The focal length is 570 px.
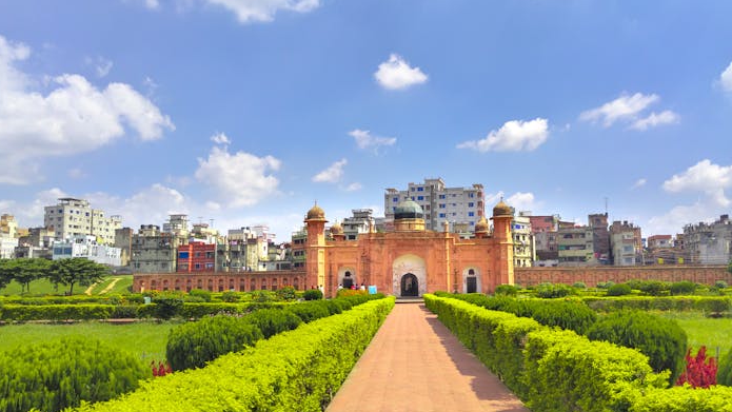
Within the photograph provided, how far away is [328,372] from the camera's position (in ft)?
29.8

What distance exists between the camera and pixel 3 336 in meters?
21.1

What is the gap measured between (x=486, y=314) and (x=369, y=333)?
16.2 ft

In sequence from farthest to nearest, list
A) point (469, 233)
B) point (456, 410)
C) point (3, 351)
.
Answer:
point (469, 233) > point (456, 410) > point (3, 351)

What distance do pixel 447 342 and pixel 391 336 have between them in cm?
253

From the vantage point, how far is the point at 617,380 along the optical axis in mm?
5393

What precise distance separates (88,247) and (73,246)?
2045mm

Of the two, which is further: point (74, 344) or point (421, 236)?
point (421, 236)

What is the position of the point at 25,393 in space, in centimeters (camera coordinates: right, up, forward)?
(-316, -174, 542)

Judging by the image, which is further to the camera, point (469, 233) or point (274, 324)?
point (469, 233)

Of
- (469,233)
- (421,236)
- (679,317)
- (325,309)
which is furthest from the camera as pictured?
(469,233)

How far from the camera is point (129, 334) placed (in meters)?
21.3

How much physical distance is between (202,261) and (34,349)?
2749 inches

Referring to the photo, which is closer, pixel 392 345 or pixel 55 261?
pixel 392 345

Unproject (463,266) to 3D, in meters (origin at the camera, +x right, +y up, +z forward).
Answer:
(8.36, -5.13, 48.85)

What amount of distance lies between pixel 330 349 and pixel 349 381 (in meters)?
2.21

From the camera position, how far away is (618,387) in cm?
525

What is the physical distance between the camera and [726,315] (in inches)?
991

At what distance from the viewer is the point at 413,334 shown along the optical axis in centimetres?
2003

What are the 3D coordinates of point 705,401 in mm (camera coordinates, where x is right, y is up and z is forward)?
(2410, -1393, 4046)

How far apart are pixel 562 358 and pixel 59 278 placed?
184 ft

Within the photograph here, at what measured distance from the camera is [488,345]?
1224 centimetres

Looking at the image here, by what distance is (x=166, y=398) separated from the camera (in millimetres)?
4826
